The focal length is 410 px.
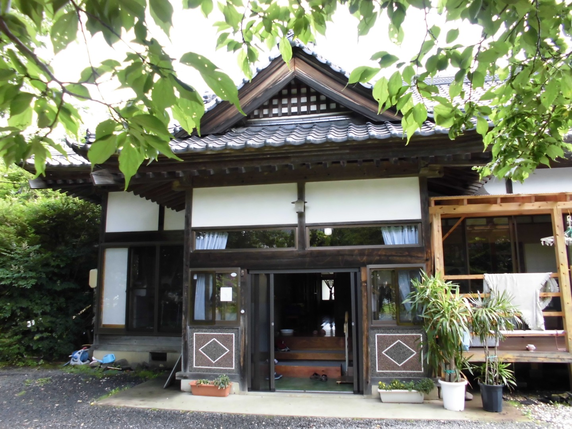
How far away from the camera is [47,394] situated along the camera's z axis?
630 centimetres

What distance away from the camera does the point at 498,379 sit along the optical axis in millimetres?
5285

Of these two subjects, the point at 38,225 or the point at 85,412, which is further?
the point at 38,225

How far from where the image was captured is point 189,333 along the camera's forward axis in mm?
6137

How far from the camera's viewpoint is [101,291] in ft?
27.8

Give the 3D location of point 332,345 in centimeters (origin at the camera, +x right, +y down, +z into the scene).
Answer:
(91, 257, 799)

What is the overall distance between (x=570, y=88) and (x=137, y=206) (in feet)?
25.8

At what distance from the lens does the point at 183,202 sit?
779cm

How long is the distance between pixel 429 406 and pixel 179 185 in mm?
4781

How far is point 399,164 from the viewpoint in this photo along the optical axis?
5.91 metres

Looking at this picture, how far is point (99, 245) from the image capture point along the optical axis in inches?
343

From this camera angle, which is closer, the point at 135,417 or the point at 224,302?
the point at 135,417

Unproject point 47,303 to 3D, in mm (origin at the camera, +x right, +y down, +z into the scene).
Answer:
(-5073, 1888, 8672)

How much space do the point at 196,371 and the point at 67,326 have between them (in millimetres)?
4462

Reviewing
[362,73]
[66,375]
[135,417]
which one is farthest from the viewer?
[66,375]

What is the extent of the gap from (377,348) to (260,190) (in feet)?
9.35

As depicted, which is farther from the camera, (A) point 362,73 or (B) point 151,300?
(B) point 151,300

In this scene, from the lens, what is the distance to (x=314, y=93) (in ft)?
22.7

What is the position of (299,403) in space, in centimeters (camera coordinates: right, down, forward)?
(18, 256, 552)

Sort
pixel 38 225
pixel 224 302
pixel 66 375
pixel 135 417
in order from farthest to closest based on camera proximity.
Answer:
1. pixel 38 225
2. pixel 66 375
3. pixel 224 302
4. pixel 135 417

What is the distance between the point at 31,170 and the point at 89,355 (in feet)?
12.7

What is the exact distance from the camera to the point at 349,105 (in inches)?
251

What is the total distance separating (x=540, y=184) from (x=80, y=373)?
9.03 m
